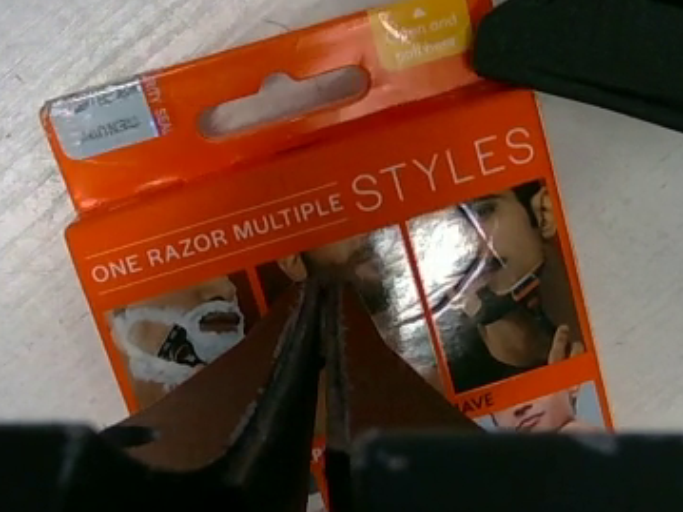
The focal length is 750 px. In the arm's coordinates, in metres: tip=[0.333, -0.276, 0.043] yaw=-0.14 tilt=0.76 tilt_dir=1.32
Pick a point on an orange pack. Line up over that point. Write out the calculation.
Orange pack: pixel (408, 189)
Spot straight below the gripper: (319, 264)
Offset right in the picture ≈ 0.016 m
Offset up in the picture ≈ 0.020 m
Picture right, in the arm's axes = (cos(yaw), sin(yaw)) = (cos(-0.14), sin(-0.14)) = (0.990, -0.140)
Picture up, in the arm's axes = (-sin(yaw), cos(yaw)) = (0.140, 0.990)
Move = offset right · picture right + offset up · picture up = 0.016 · (0.990, -0.140) + 0.020 · (0.140, 0.990) = (0.019, 0.018) m
New position = tip + move = (0.333, -0.276) + (0.019, 0.018) = (0.352, -0.258) m
Length of the move = √(0.019² + 0.018²) = 0.026 m
Lined up to begin with (within 0.02 m)? 0.026 ≥ 0.02, so no
